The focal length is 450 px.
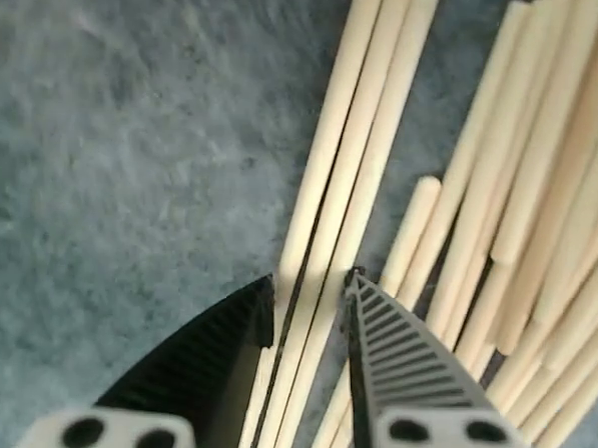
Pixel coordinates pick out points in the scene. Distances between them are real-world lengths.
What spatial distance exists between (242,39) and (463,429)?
0.085 m

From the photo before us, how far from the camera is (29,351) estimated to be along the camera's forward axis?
0.140m

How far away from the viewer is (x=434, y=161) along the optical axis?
0.358ft

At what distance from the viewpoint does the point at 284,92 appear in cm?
10.1

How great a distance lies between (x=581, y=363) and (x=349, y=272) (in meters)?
0.073

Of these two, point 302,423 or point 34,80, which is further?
point 302,423

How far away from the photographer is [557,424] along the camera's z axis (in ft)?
0.480

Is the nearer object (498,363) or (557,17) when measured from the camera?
(557,17)

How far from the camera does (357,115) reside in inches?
4.02

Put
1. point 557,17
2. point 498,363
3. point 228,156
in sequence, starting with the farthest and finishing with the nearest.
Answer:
1. point 498,363
2. point 228,156
3. point 557,17

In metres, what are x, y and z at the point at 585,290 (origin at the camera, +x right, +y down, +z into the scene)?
(0.073, 0.017, 0.118)

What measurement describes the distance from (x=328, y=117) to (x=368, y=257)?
41 mm

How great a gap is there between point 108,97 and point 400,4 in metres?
0.066

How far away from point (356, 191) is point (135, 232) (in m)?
0.059

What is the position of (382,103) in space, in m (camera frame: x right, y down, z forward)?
(0.019, -0.027, 0.101)

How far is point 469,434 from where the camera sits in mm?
74

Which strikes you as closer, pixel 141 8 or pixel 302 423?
pixel 141 8

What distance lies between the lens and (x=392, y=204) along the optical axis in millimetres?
115

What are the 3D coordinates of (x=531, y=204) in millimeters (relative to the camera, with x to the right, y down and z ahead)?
(54, -5, 106)

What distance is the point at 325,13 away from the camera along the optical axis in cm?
9.3

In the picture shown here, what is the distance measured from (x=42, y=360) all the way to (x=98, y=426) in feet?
0.271

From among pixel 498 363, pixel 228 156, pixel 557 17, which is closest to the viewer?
pixel 557 17

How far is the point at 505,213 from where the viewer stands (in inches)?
4.32
